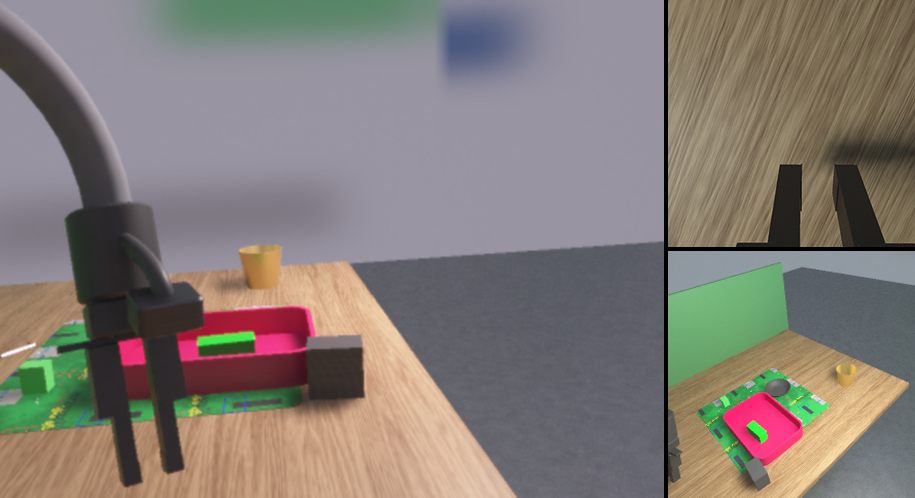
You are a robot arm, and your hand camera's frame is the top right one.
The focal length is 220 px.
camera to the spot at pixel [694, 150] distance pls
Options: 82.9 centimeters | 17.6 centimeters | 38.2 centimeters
17.6 centimeters
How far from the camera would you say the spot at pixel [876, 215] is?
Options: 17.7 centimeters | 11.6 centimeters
17.7 centimeters
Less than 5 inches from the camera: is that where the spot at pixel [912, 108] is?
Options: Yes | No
No
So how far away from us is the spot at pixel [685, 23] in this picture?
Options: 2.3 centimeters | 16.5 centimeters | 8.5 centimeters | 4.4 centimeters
16.5 centimeters
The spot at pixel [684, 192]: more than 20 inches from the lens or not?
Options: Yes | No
No
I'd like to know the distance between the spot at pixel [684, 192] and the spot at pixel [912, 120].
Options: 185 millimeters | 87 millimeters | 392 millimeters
185 millimeters
